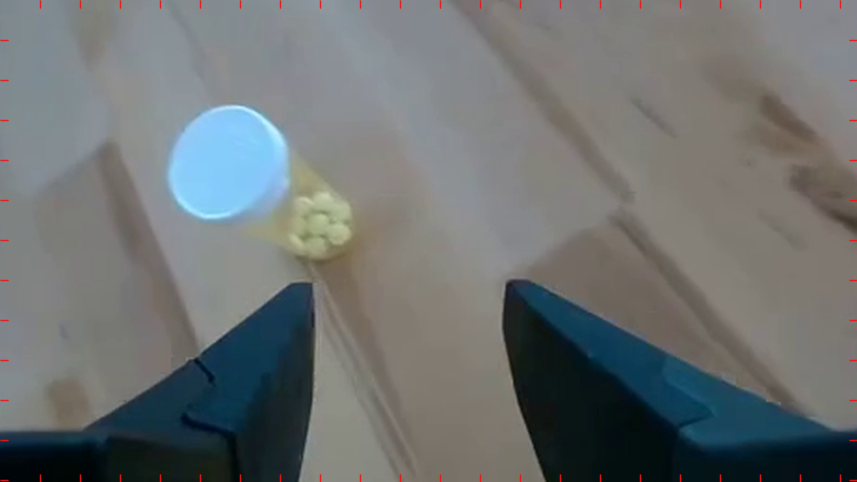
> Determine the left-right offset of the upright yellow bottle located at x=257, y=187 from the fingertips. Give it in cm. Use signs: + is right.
-3.2
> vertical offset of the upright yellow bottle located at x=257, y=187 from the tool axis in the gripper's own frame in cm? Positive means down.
-1.4
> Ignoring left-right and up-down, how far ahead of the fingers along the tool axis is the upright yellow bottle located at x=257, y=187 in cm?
2.3
